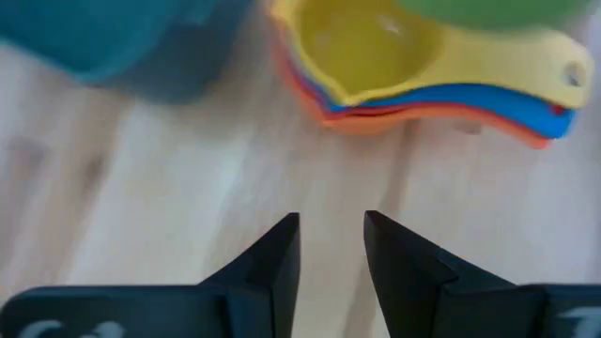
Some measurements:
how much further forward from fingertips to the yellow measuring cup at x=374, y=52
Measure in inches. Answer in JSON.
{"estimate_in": 2.7}

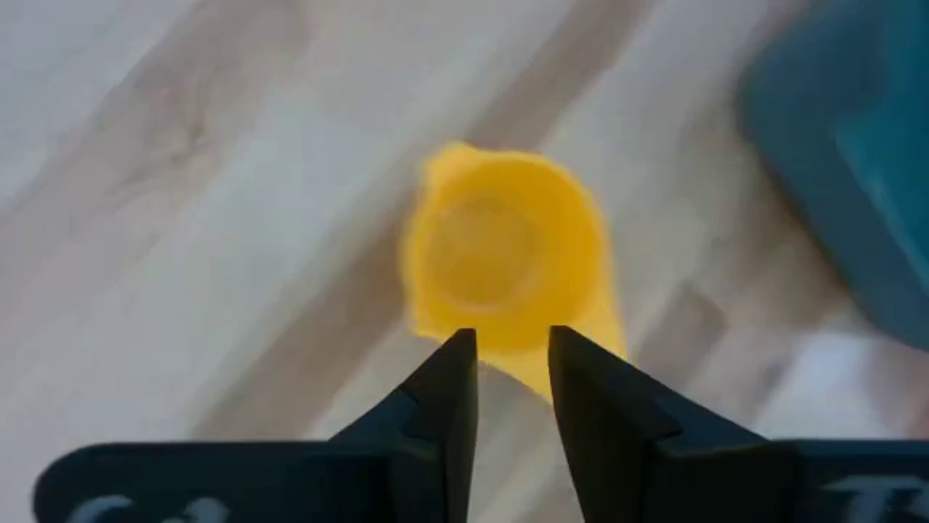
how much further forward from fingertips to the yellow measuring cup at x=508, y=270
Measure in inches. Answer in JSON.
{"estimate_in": 3.6}

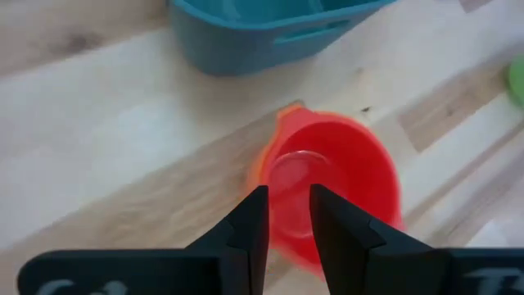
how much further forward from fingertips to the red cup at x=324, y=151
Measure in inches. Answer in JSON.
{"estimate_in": 3.0}

